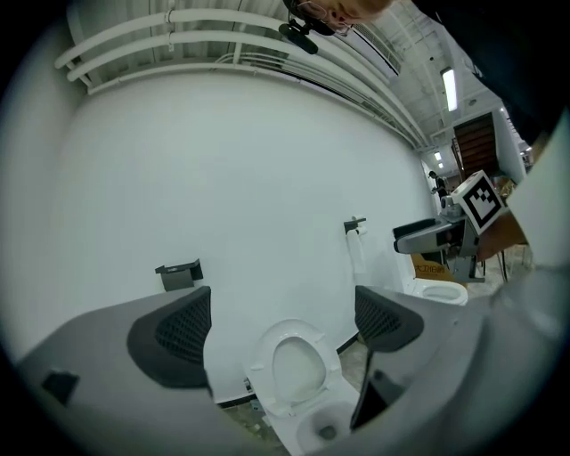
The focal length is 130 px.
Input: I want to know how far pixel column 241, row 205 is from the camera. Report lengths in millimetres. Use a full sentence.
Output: Along the camera's viewing axis, pixel column 241, row 205 is 675mm out.
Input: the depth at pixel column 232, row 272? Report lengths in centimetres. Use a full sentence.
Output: The distance between the lens and pixel column 232, row 272 is 62.0cm.
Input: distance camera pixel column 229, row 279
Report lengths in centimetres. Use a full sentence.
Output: Pixel column 229, row 279 has a depth from the camera of 60.9cm.
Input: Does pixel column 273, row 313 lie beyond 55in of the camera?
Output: no
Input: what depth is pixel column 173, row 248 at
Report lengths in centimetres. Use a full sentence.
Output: Pixel column 173, row 248 sits 51.8cm from the camera.
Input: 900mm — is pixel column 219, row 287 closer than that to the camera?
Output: yes
